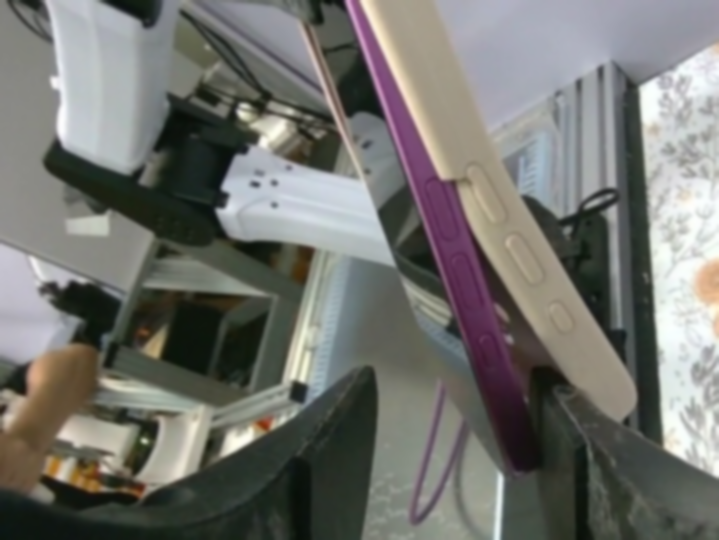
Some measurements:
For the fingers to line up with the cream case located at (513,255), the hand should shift 1.2 cm right.
